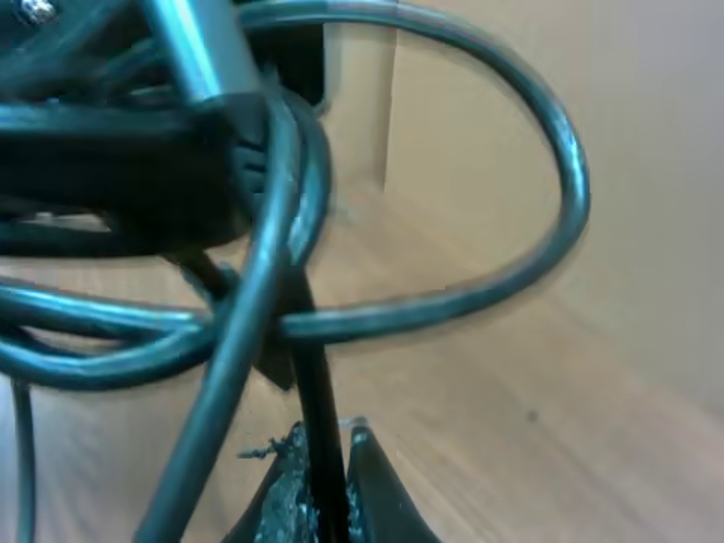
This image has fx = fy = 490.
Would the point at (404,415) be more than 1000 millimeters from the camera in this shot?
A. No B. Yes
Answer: A. No
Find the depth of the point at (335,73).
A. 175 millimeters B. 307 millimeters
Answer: A. 175 millimeters
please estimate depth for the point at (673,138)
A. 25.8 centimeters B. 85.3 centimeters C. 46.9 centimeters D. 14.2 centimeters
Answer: C. 46.9 centimeters
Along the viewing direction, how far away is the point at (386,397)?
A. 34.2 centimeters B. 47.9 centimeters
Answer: B. 47.9 centimeters
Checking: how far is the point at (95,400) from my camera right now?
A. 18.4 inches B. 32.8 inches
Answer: A. 18.4 inches
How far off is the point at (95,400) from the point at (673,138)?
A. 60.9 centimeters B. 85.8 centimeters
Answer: A. 60.9 centimeters
